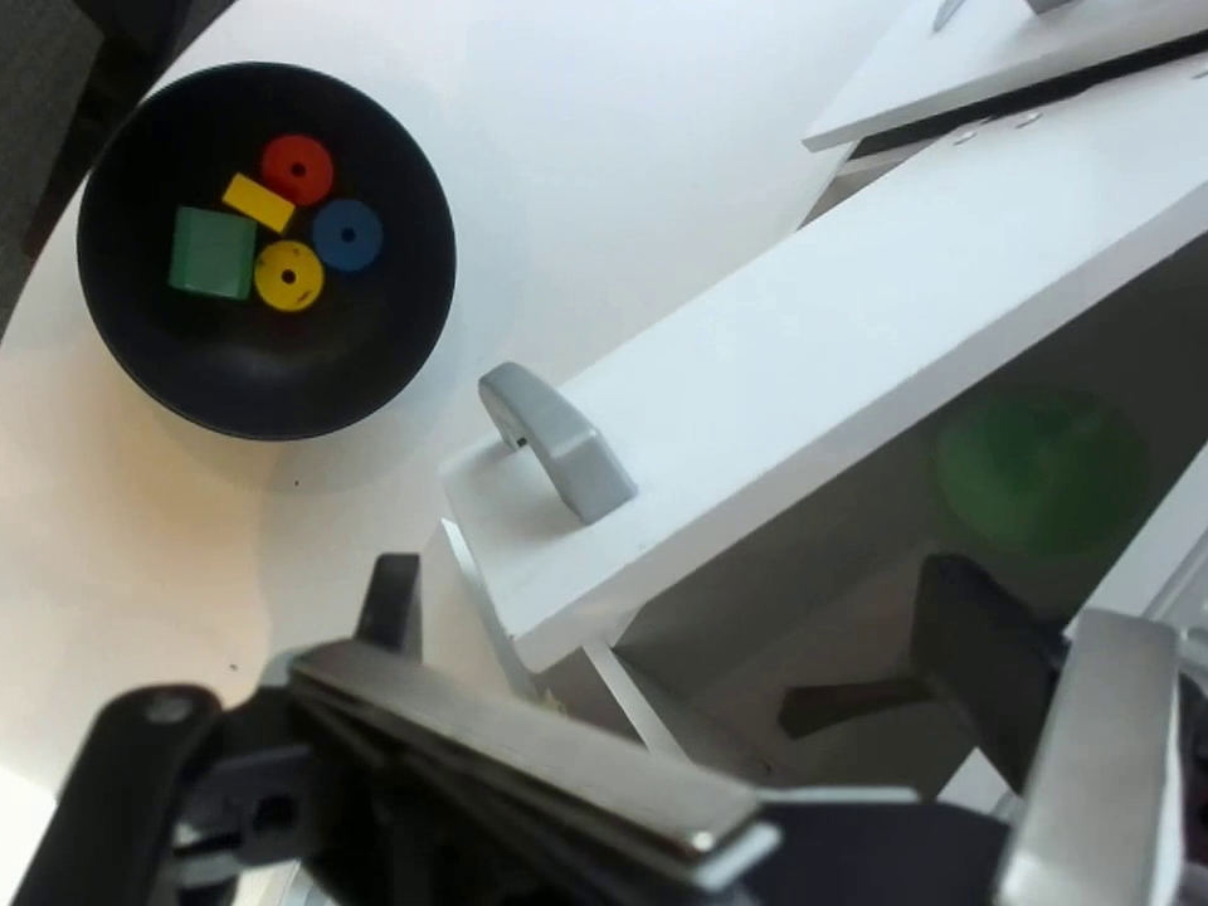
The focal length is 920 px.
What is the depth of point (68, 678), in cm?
51.5
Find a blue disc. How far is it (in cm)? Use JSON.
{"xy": [364, 247], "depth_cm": 47.5}
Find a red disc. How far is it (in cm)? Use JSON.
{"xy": [316, 185], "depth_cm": 46.4}
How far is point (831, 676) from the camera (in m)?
0.38
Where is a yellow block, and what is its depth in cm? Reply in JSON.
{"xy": [257, 204], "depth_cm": 44.8}
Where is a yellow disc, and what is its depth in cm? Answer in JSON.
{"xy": [303, 291], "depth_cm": 47.6}
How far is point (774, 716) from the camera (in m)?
0.39
